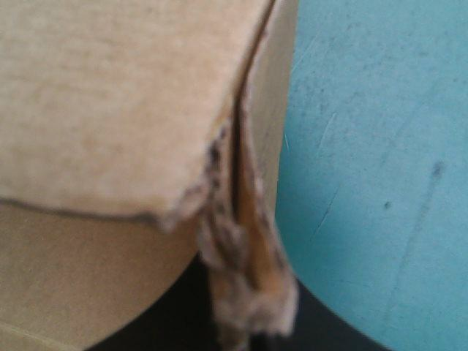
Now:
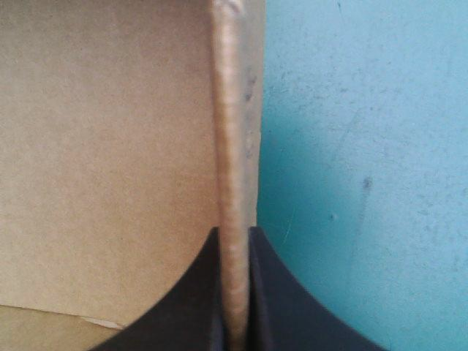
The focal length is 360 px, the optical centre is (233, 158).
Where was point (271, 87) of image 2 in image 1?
[332, 39]
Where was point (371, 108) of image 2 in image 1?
[454, 79]
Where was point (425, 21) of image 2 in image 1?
out of view
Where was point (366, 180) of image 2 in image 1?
[437, 165]
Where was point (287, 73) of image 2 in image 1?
[354, 24]
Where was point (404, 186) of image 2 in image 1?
out of view
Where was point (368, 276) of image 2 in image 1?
[423, 282]
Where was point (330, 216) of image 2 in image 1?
[386, 205]
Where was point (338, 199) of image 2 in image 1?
[399, 184]
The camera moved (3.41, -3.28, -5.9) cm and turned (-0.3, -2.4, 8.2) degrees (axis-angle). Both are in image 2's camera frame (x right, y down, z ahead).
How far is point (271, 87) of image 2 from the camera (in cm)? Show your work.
Same point in image 1: (332, 39)
Lens distortion: small
Without the rotation = (332, 39) rotated by (0.3, 2.4, -8.2) degrees = (330, 21)
Shift in y = 21 - 87 = -66 px
Pixels from centre = 21 - 158 = -137 px
Depth = (focal length × move down - pixels from centre × move ahead) / shift = (360 × (-3.28) - (-137) × (-5.9)) / (-66) = (-1180.8 - 808.3) / (-66) = -1989.1 / (-66) = 30.1 cm
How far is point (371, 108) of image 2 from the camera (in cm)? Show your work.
Same point in image 1: (454, 79)
Lens distortion: small
Without the rotation = (454, 79) rotated by (0.3, 2.4, -8.2) degrees = (461, 42)
Shift in x = 461 - 371 = 90 px
Pixels from centre = 461 - 233 = 228 px
Depth = (focal length × move right - pixels from centre × move ahead) / shift = (360 × 3.41 - 228 × (-5.9)) / 90 = (1227.6 - (-1345.2)) / 90 = 2572.8 / 90 = 28.6 cm
